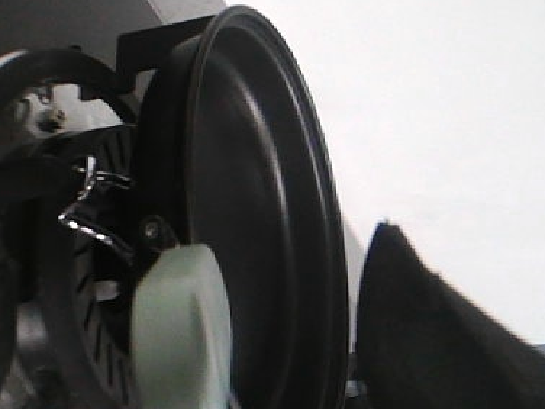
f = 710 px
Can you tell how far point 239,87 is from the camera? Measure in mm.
roughly 297 mm
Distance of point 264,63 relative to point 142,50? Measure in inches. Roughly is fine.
roughly 2 in
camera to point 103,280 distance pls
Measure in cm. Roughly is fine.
roughly 24 cm
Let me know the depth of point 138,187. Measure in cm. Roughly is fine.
roughly 20 cm
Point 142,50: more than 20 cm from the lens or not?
yes
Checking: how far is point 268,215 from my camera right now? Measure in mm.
roughly 324 mm
